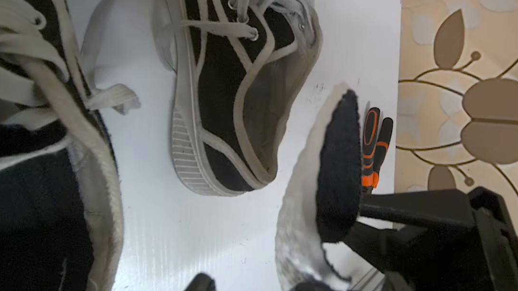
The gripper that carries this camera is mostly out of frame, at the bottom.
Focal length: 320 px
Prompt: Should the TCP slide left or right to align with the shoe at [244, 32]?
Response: Left

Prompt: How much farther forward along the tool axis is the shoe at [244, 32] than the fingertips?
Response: About 138 millimeters

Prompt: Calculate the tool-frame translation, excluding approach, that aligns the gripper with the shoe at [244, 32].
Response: 34 millimeters to the left / 38 millimeters up

